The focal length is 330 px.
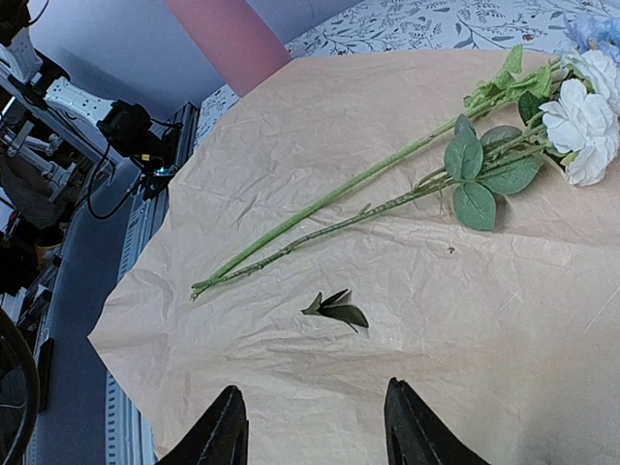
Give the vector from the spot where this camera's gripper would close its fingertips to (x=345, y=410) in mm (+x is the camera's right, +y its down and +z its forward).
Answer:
(17, 46, 68)

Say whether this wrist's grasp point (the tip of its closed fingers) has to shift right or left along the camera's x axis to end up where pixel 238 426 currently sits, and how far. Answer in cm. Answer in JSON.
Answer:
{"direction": "left", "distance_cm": 2.3}

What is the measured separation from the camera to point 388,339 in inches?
8.47

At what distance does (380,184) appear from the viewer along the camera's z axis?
300 millimetres

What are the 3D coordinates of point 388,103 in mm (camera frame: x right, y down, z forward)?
(88, -146, 352)

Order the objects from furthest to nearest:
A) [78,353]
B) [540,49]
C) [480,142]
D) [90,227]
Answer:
[90,227] > [78,353] > [540,49] > [480,142]

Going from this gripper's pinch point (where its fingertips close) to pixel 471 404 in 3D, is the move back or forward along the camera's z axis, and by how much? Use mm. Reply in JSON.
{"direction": "forward", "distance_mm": 44}

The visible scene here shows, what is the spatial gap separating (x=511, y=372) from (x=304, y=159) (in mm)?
293

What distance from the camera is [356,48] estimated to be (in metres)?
0.47

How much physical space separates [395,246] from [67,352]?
23.60 inches

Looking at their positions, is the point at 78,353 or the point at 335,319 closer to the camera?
the point at 335,319

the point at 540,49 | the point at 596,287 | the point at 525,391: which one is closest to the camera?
the point at 525,391

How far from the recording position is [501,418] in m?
0.12

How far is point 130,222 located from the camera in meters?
0.56

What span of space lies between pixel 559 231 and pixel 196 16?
53.0cm

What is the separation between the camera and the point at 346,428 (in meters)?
0.15

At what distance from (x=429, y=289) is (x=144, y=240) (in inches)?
17.38

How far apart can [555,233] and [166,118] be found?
847 mm

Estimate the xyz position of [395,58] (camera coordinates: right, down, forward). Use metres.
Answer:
(0.111, -0.228, 0.388)

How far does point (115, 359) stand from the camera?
1.033ft

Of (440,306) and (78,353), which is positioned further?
(78,353)

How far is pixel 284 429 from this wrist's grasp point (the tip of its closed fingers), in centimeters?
9.8

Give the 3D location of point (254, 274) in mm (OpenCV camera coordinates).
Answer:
(-57, 43, 321)

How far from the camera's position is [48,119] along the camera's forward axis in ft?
2.11

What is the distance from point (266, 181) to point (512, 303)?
0.912 ft

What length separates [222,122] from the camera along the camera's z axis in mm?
443
